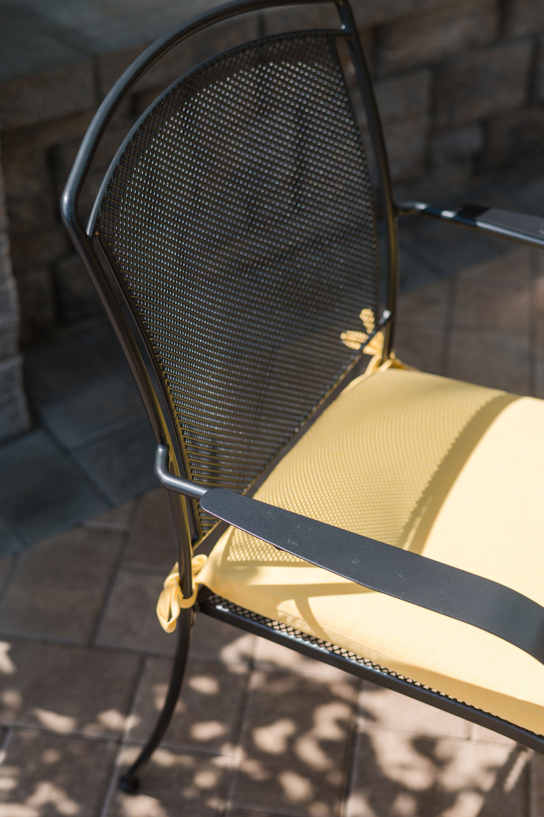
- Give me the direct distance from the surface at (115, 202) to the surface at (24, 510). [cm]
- Close to 89.3 cm.
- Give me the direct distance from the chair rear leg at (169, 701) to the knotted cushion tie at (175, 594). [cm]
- Close to 21.2 cm.
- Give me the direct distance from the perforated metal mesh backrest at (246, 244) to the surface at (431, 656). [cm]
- Close to 47.1 cm.
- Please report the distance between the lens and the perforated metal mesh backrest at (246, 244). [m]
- Approximately 1.325 m.
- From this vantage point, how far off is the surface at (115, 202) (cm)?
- It's about 115.2 cm away.
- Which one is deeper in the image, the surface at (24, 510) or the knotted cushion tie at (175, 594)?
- The surface at (24, 510) is more distant.
